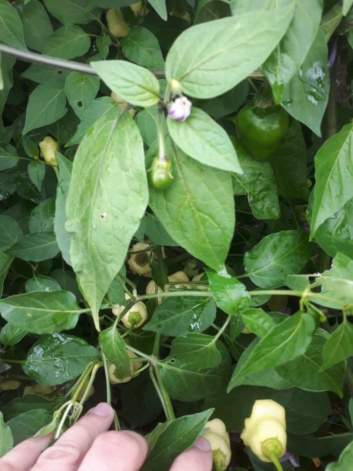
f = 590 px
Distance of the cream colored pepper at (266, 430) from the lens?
about 32.8 centimetres
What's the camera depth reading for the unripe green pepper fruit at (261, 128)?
about 34.0 centimetres
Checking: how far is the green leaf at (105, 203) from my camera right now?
about 29.6 centimetres
